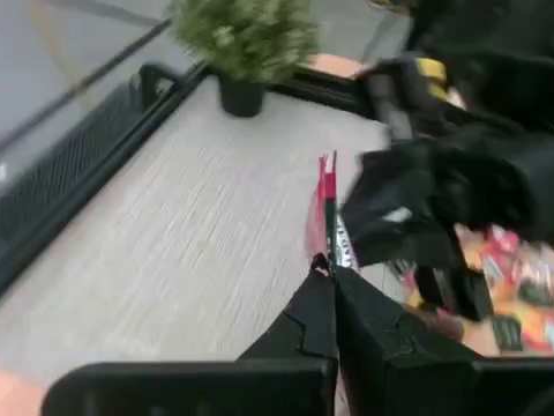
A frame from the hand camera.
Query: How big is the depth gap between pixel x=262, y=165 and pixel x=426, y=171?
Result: ~286 mm.
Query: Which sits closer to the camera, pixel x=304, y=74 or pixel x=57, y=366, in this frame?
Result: Pixel x=57, y=366.
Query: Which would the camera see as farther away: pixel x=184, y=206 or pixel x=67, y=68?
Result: Pixel x=67, y=68.
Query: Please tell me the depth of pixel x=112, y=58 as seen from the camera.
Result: ~2250 mm.
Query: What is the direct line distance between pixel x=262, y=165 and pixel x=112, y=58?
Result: ~2158 mm.
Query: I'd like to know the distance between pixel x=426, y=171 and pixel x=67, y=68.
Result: ~2415 mm.
